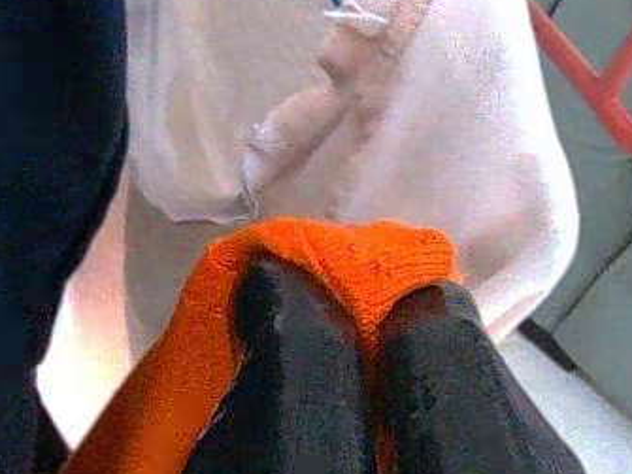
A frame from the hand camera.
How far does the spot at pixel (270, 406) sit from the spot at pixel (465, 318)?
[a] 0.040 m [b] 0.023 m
[b]
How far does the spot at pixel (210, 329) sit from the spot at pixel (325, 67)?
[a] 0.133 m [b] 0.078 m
[b]
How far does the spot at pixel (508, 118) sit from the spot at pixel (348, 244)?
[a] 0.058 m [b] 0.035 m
[a]
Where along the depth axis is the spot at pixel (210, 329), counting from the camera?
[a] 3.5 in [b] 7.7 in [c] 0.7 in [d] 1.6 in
[a]
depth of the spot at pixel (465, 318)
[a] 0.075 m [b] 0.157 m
[a]
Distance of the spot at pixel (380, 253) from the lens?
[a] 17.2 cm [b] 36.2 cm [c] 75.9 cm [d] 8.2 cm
[d]
